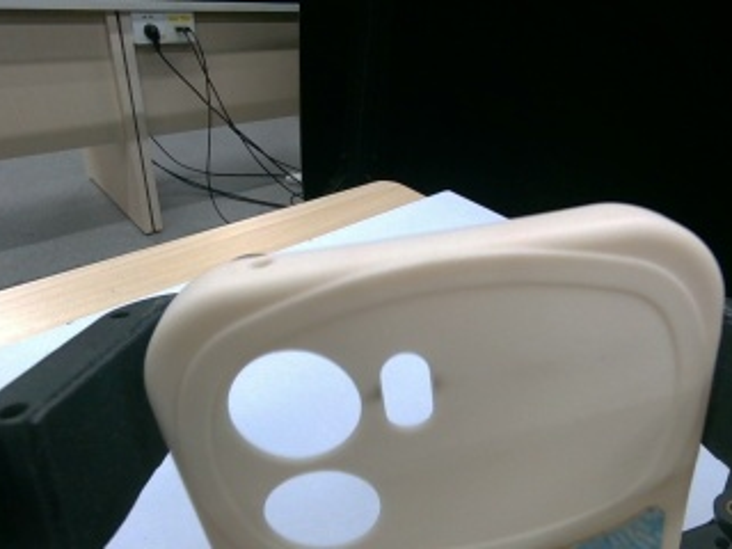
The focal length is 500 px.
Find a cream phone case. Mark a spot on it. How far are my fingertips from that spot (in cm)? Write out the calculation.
Where the fingertips would meet: pixel (432, 308), depth ~ 11.4 cm
Cream phone case: pixel (518, 376), depth ~ 7.6 cm
Ahead = object depth - fingertip depth = 7.6 - 11.4 = -3.8 cm
Right of the fingertips ~ 1.0 cm
Down from the fingertips ~ 0.8 cm
Straight-line distance = sqrt(ahead**2 + right**2 + down**2) = sqrt((-3.8)**2 + 1.0**2 + 0.8**2) = 4.0 cm
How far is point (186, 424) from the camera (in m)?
0.07
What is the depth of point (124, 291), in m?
0.40
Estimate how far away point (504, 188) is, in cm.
115.4
